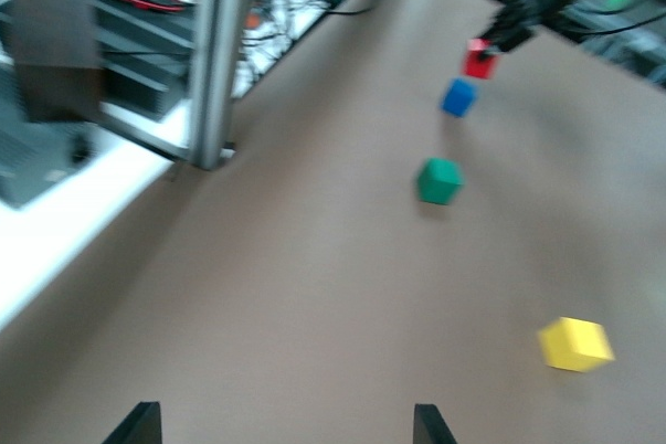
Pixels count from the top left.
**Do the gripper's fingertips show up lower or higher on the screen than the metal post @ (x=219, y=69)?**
lower

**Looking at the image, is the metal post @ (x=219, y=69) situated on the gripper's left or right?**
left

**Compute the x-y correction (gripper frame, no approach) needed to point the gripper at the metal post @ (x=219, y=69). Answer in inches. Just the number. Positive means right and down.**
(-3.6, -8.9)

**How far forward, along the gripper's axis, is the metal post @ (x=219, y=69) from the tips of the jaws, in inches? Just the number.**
11.8

